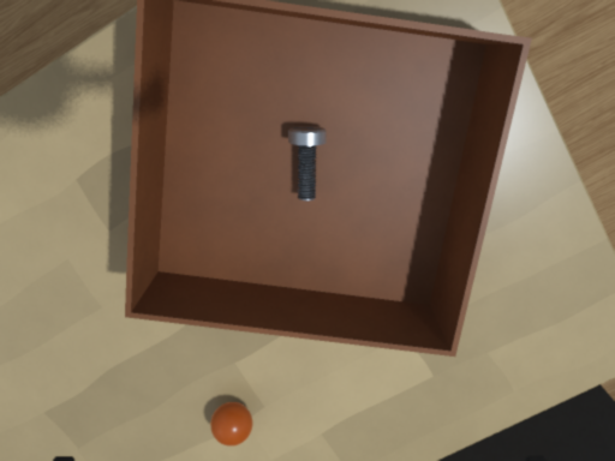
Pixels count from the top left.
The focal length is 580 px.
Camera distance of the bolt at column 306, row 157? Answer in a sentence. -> The z-distance from the camera to the bolt at column 306, row 157 is 18.3 in.
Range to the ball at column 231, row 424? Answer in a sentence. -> The ball at column 231, row 424 sits 20.8 in from the camera.
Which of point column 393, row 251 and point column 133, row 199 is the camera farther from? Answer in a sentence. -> Of point column 393, row 251 and point column 133, row 199, the one with the larger depth is point column 393, row 251.
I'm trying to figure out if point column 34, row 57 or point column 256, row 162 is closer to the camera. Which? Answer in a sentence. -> Weighing point column 34, row 57 against point column 256, row 162 for camera distance, the nearer is point column 256, row 162.
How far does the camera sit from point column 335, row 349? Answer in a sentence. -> In camera coordinates, point column 335, row 349 has a depth of 21.5 in.
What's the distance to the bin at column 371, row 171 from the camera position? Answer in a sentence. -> The bin at column 371, row 171 has a depth from the camera of 19.3 in.
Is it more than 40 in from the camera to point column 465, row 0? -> nope
